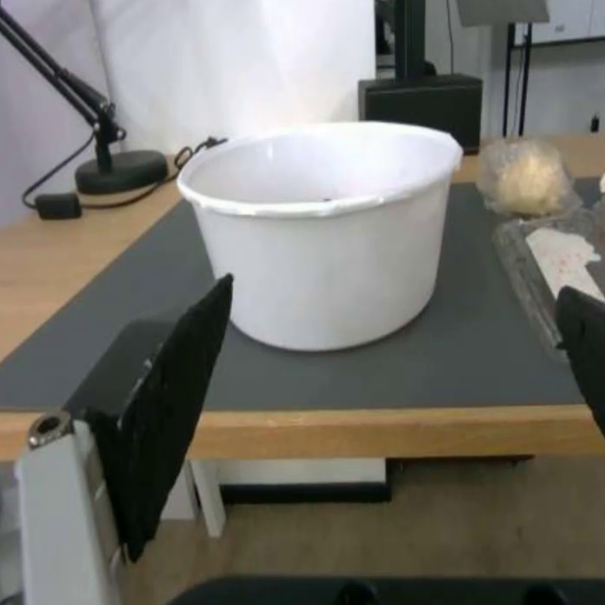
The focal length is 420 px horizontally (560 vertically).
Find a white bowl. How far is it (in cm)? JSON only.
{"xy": [322, 216], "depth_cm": 25.4}
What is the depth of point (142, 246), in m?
0.484
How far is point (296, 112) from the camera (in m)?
0.860
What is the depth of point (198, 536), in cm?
115.1
